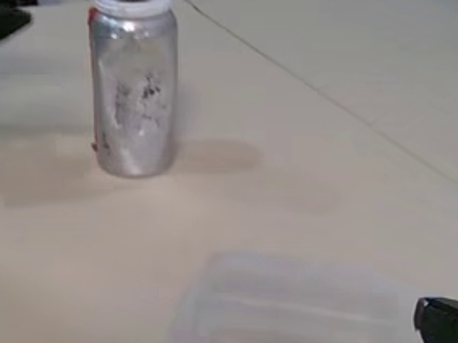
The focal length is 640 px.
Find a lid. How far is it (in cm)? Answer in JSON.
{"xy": [123, 0], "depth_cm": 36.7}
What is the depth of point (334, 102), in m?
0.506
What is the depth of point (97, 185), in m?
0.401
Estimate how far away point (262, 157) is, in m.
0.432
